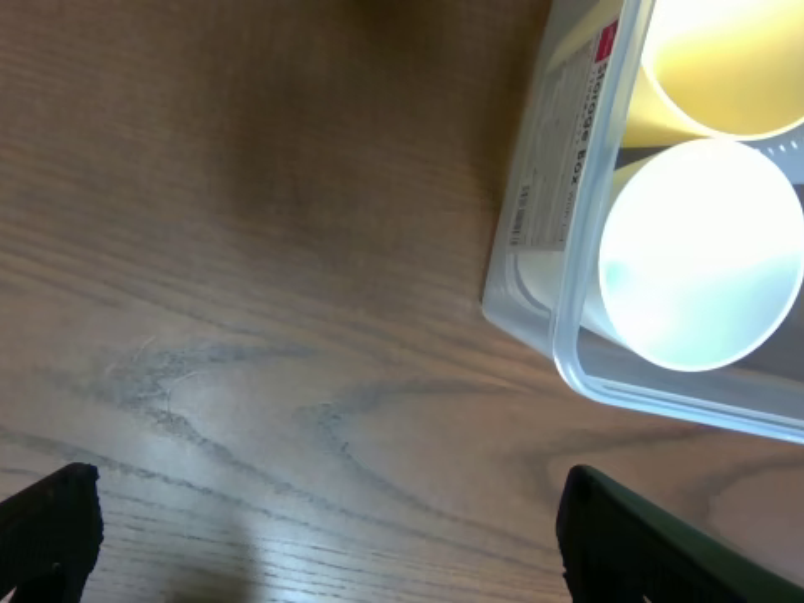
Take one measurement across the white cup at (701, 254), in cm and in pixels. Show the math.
Actual size ≈ 7.6 cm
Endpoints: (674, 368), (729, 142)
Size in pixels = sqrt((729 - 674)^2 + (368 - 142)^2) = 233 px
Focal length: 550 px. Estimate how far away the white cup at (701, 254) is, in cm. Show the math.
Depth = focal length * actual size / size in pixels = 550 * 7.6 / 233 = 17.9 cm
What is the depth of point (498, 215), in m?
0.264
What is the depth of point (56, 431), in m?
0.254
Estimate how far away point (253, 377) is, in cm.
26.0
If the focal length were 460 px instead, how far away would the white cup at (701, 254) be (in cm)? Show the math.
Depth = focal length * actual size / size in pixels = 460 * 7.6 / 233 = 15.0 cm
